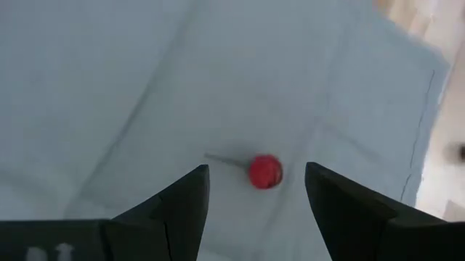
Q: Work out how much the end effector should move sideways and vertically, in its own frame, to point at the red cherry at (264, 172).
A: The in-plane displacement from the gripper axis to the red cherry at (264, 172) amounts to 0.4 in to the right and 0.9 in down.
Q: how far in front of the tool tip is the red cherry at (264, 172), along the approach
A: The remaining forward travel before the fingers are even with the red cherry at (264, 172) is 1.6 in.
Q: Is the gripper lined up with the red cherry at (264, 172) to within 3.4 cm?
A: yes
